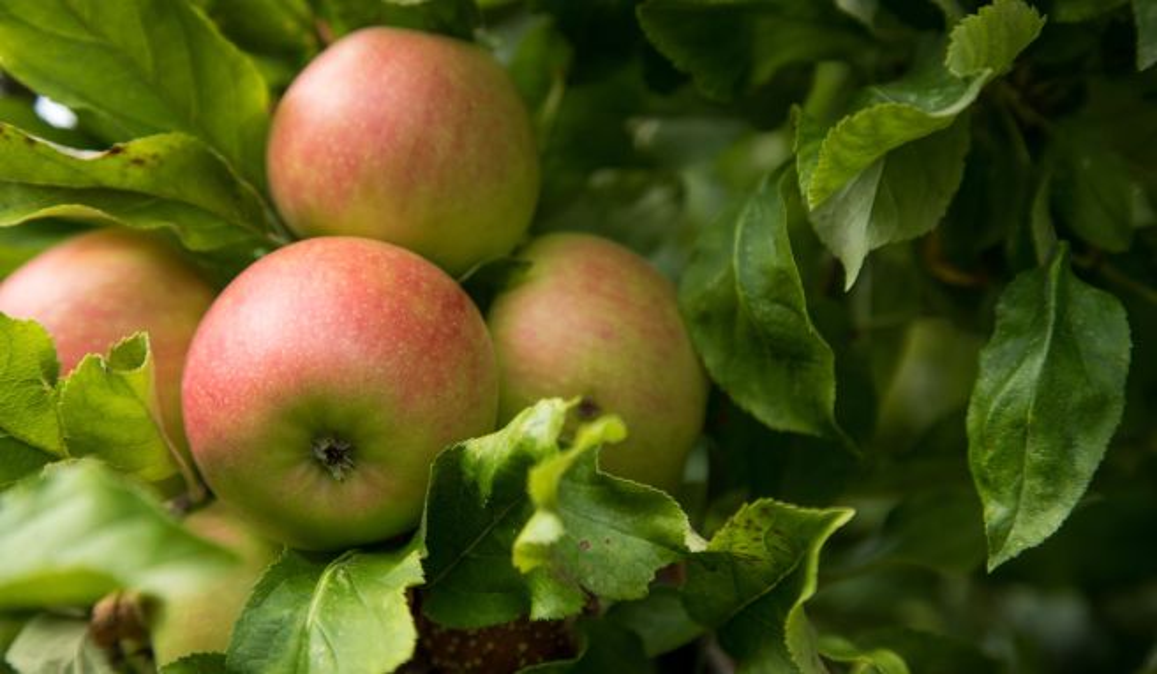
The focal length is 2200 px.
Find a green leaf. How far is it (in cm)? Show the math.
Location: (1043, 404)
Edge pixels: (1007, 560), (1064, 249)
Size in the image = √((1064 − 1007)² + (560 − 249)²) = 316 px
Real size ≈ 7.7 cm
Distance = focal length × real size / size in the image = 2200 × 7.7 / 316 = 53.6 cm
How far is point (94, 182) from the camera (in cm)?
54.7
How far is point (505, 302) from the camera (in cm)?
57.2
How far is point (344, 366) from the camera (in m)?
0.507
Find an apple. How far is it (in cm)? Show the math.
Location: (335, 389)
Edge pixels: (233, 505), (438, 269)
Size in the image = √((438 − 233)² + (505 − 269)²) = 313 px
Real size ≈ 7.3 cm
Distance = focal length × real size / size in the image = 2200 × 7.3 / 313 = 51.3 cm
